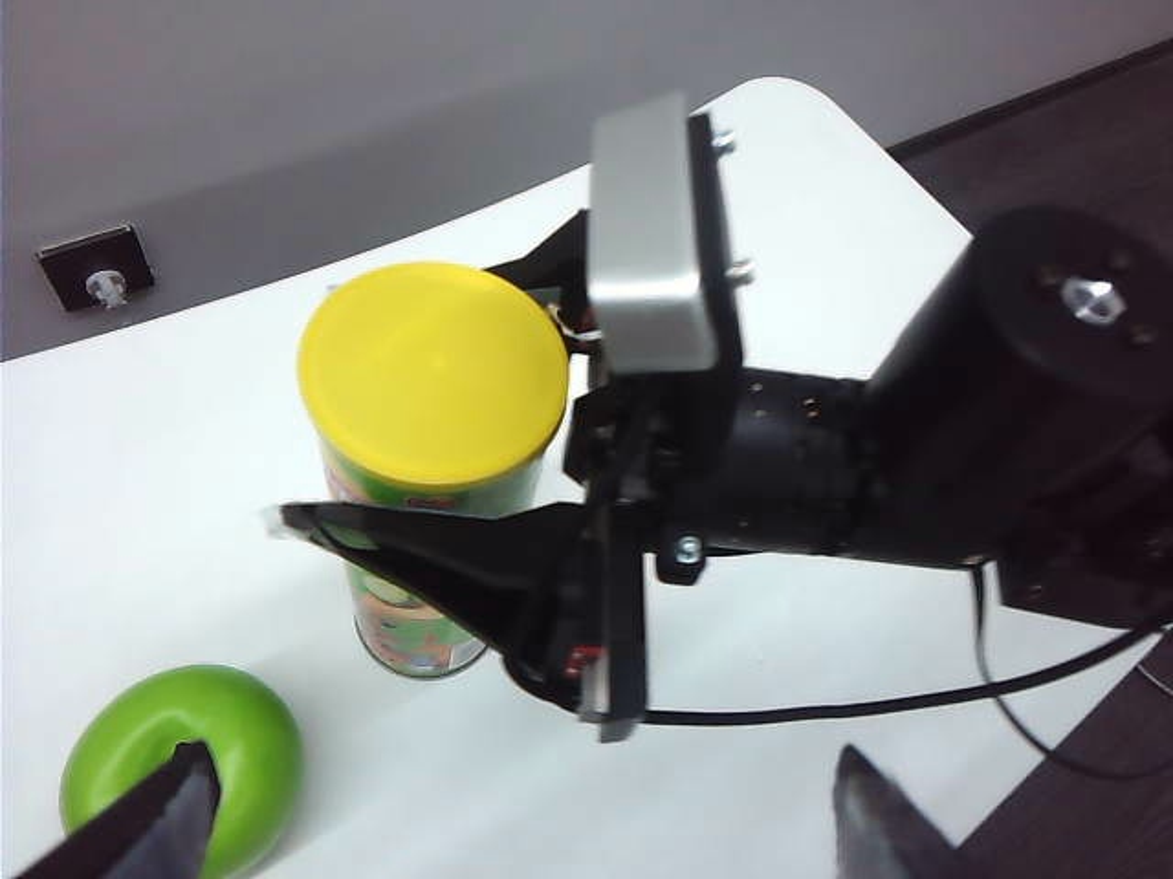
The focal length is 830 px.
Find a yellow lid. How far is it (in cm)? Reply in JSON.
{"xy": [429, 365], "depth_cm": 22.0}
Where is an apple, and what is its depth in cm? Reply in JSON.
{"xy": [213, 704], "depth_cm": 29.9}
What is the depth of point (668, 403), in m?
0.200
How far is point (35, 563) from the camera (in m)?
0.371
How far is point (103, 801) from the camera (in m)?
0.278
